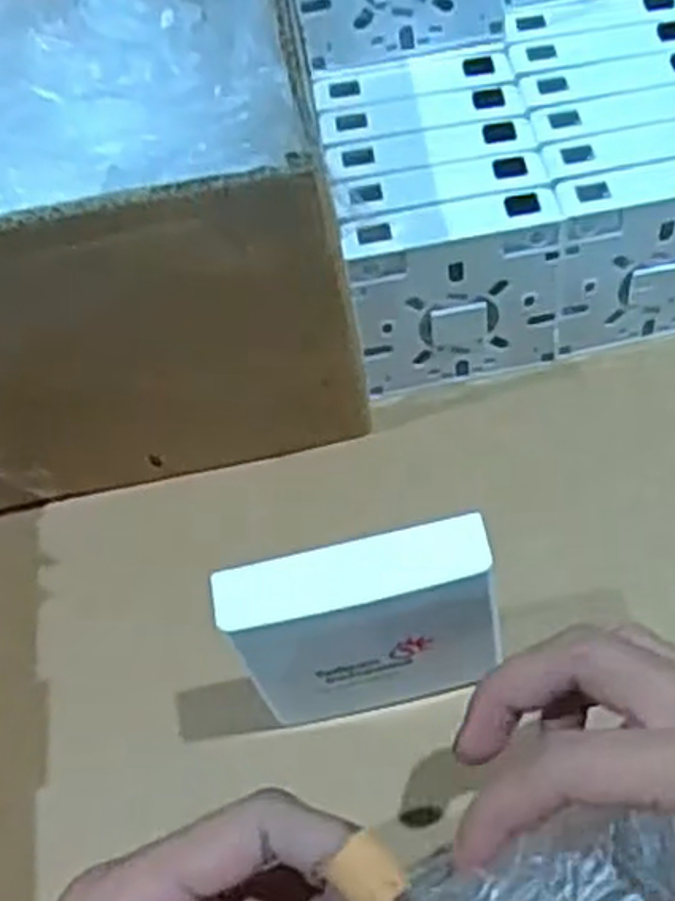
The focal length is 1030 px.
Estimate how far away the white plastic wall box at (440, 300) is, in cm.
43.2
